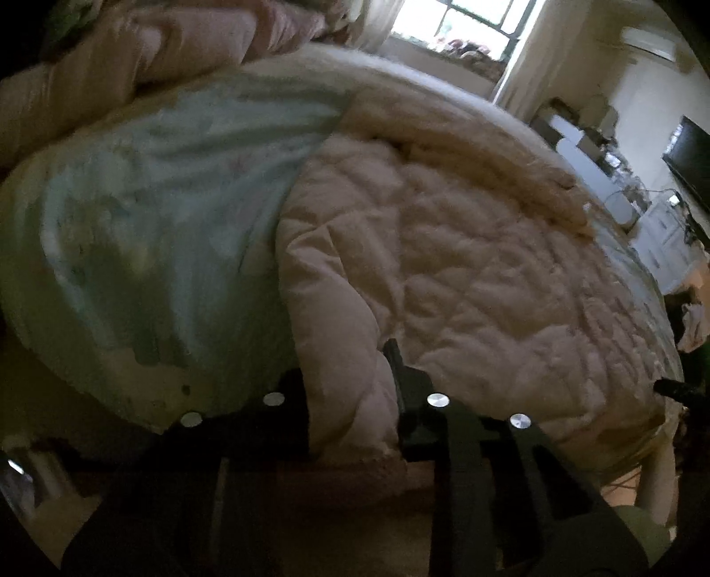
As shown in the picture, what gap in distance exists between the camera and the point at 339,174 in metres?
0.202

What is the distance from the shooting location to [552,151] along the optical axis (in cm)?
107.5

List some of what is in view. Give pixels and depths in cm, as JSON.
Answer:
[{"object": "coat", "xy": [466, 266], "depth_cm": 17.1}]

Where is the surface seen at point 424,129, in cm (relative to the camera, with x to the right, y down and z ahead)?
(8.8, -19.3, 29.9)

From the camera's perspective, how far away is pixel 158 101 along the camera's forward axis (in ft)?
1.103

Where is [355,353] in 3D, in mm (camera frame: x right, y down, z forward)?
(0, 22, 85)

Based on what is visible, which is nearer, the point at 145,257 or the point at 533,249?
the point at 145,257

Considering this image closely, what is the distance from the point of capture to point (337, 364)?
80 mm

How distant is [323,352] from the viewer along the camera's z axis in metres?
0.084

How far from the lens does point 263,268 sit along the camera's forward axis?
6.65 inches

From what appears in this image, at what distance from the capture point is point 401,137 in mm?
303

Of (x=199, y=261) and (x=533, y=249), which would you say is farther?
(x=533, y=249)

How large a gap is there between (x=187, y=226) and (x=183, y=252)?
0.083 ft

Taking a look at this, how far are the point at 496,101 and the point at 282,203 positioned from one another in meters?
2.920

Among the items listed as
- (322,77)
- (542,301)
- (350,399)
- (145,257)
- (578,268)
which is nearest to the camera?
(350,399)

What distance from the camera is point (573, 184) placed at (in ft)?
1.200

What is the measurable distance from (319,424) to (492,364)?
0.335 feet

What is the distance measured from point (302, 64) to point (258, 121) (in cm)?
57.2
